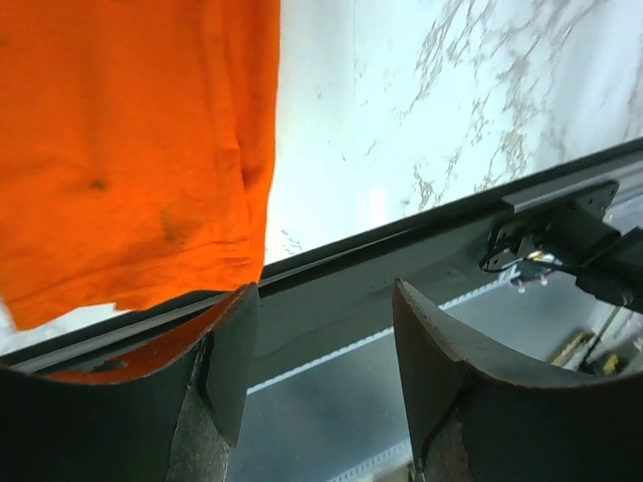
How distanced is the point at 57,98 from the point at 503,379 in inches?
8.73

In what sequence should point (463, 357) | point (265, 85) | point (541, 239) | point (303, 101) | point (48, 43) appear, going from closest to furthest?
point (463, 357) < point (48, 43) < point (265, 85) < point (303, 101) < point (541, 239)

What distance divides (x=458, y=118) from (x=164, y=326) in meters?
0.288

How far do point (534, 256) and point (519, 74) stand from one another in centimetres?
24.2

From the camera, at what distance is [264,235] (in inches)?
11.13

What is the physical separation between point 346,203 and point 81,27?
0.200 m

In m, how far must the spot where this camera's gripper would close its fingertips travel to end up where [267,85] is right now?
0.134

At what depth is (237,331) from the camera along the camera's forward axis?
116mm

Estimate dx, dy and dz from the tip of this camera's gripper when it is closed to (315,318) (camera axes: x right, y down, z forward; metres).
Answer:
(-0.009, 0.055, 0.233)

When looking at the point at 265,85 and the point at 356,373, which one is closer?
the point at 265,85

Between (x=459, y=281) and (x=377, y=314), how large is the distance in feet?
0.369

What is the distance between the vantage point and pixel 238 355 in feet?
0.381

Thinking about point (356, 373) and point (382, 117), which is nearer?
point (382, 117)

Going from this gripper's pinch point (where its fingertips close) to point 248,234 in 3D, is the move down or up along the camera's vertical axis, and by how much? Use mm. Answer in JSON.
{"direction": "up", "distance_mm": 24}

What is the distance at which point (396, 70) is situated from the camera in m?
0.267

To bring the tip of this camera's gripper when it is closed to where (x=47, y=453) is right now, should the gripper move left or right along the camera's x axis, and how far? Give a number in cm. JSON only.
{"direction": "left", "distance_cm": 3.0}

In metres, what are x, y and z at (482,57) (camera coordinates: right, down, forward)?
(0.117, -0.139, 0.293)

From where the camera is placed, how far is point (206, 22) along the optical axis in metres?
0.194

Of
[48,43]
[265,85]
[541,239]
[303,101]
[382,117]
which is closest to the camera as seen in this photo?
[48,43]

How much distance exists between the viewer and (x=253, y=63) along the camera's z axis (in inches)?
8.44

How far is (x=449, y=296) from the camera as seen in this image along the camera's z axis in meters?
0.470

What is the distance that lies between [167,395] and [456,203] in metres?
0.359

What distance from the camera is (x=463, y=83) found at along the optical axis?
300 millimetres

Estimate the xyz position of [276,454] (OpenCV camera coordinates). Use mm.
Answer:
(-65, 272, 503)

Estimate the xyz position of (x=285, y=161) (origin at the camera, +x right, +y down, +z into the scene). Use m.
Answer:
(-0.028, -0.056, 0.271)

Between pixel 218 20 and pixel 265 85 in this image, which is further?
pixel 265 85

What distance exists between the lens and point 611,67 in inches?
14.43
